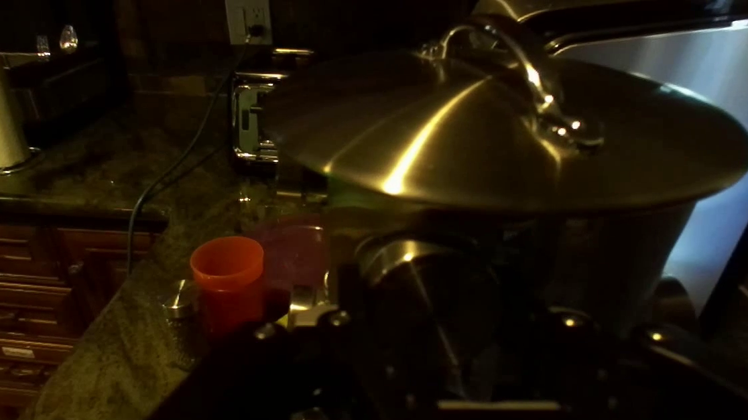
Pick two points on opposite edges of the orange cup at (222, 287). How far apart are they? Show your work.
True span ≈ 6.4 cm
Edges: (200, 292), (262, 279)
Span in the image = √((262 - 200)² + (292 - 279)²) = 63 px
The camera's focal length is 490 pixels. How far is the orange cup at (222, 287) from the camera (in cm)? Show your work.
Depth = focal length · true span / span in the image = 490 · 6.4 / 63 = 49.8 cm
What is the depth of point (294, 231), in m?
0.723
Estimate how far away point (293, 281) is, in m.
0.637
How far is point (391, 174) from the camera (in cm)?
14.3
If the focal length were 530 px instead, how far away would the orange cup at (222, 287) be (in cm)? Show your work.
Depth = focal length · true span / span in the image = 530 · 6.4 / 63 = 53.8 cm
